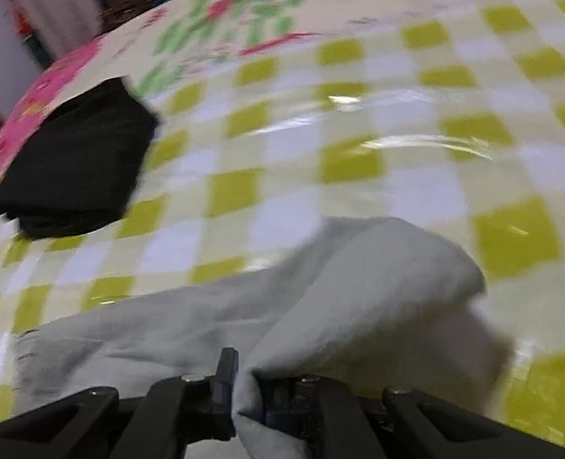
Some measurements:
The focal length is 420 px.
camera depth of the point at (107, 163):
47.2 centimeters
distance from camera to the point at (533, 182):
26.8 centimeters
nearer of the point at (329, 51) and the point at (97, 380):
the point at (97, 380)
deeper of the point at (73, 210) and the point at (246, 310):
the point at (73, 210)
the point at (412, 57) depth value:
44.1 centimeters
